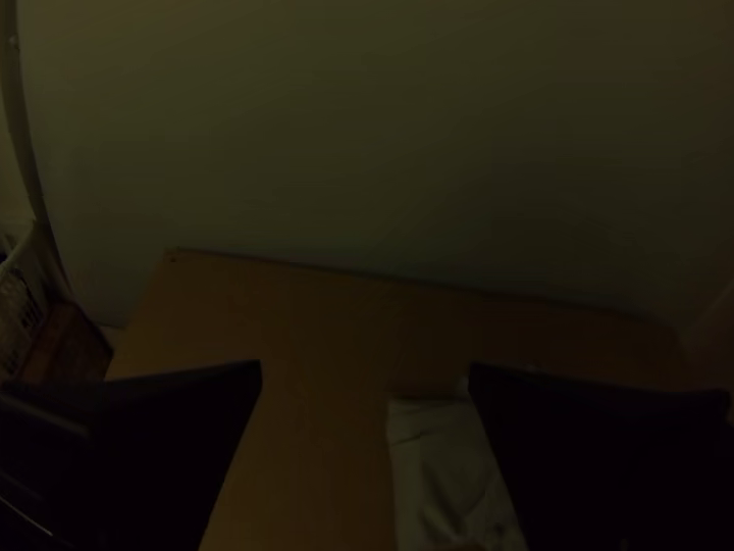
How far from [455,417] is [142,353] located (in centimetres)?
44.5

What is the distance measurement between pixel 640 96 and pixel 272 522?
72.8 centimetres

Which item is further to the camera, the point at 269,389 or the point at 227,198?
the point at 227,198

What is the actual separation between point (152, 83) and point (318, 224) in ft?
1.126

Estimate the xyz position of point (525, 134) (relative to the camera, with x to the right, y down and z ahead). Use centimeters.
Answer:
(21.5, -19.3, 41.8)

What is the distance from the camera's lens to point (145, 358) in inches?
16.16

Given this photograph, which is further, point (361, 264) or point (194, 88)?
point (361, 264)

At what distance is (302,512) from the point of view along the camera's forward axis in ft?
1.065

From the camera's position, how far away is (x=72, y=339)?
26.80 inches

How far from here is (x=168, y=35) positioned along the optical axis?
0.324 metres

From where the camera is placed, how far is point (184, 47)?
0.340 metres

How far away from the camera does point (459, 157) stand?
45.6cm

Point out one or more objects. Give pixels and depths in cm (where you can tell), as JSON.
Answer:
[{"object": "t-shirt", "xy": [443, 469], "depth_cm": 38.8}, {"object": "white basket", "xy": [20, 246]}]

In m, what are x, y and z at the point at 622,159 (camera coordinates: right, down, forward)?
(0.398, -0.182, 0.421)

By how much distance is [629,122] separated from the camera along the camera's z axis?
1.230 feet

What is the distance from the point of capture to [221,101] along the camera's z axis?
0.401m

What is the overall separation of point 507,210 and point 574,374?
0.318 metres

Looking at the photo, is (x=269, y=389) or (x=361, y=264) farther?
(x=361, y=264)
